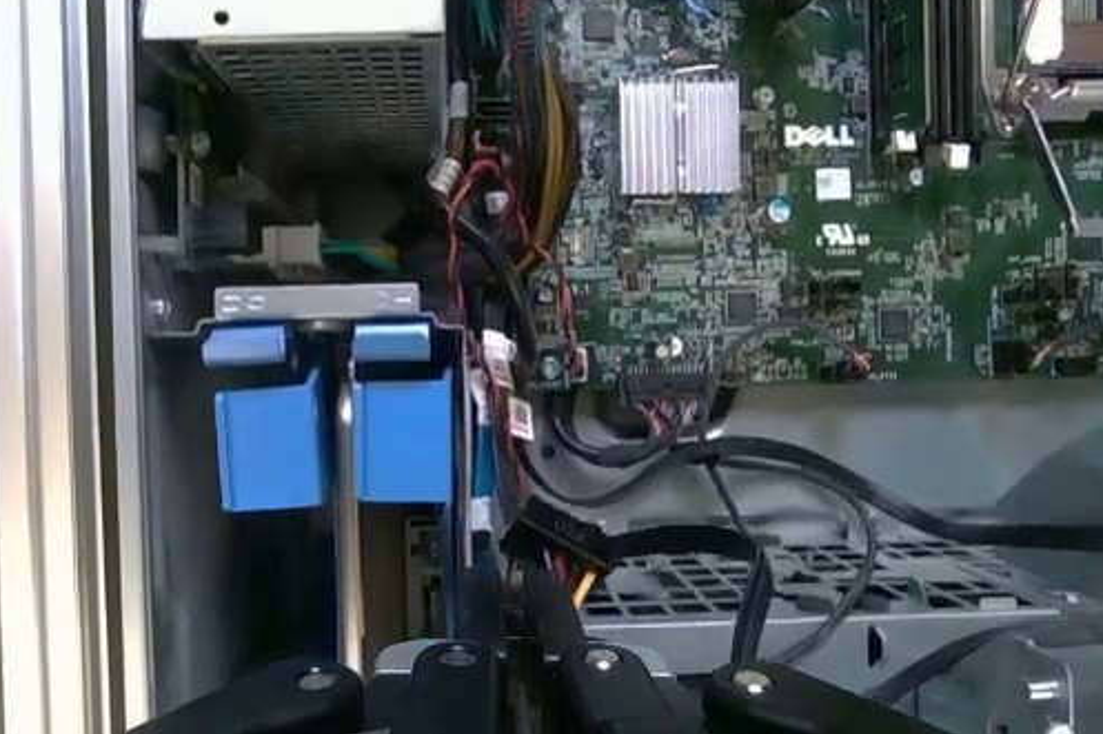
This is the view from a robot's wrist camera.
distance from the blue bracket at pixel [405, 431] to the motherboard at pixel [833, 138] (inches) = 8.9
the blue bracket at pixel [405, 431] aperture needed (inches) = 0.9
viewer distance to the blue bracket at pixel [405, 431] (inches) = 7.5
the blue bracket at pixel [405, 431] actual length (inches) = 1.5
